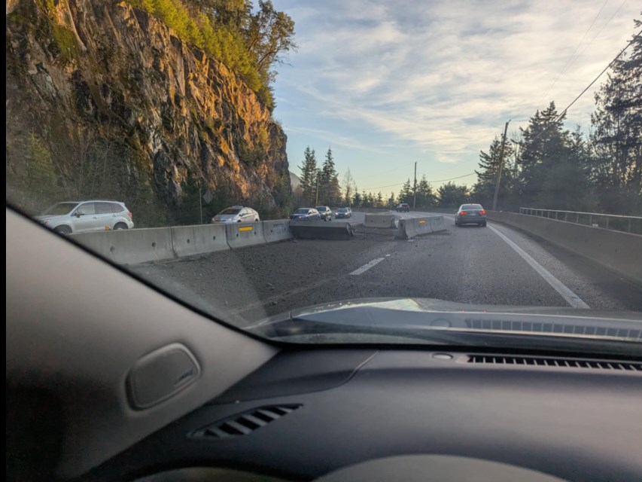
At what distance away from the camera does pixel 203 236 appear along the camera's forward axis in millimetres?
12289

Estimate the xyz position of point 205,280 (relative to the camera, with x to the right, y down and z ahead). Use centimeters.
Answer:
(-204, 70, 764)

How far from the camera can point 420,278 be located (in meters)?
8.06

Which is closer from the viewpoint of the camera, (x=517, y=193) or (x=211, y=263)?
(x=211, y=263)

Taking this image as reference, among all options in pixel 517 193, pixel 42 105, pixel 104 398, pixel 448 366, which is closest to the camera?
pixel 104 398

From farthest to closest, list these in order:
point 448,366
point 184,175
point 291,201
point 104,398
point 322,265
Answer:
point 291,201
point 184,175
point 322,265
point 448,366
point 104,398

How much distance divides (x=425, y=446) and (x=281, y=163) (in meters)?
54.7

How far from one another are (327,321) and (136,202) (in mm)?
16138

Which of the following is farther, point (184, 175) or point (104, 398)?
point (184, 175)

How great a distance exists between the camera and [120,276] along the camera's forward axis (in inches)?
70.0

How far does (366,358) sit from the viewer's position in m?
2.42

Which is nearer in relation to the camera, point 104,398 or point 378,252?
point 104,398

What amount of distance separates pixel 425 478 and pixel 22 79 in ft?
11.0

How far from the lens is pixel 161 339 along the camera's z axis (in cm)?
187

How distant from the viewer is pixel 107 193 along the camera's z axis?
36.2ft

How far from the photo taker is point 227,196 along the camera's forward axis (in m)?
33.4

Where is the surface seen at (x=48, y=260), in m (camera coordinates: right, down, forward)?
(-0.91, 0.06, 1.46)

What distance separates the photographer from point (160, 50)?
29769mm

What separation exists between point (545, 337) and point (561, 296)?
16.1ft

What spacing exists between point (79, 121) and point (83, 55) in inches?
358

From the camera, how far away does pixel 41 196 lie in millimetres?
2092

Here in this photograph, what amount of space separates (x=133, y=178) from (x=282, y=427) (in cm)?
1807

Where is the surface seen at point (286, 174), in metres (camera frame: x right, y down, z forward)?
(-4.52, -8.72, 56.71)
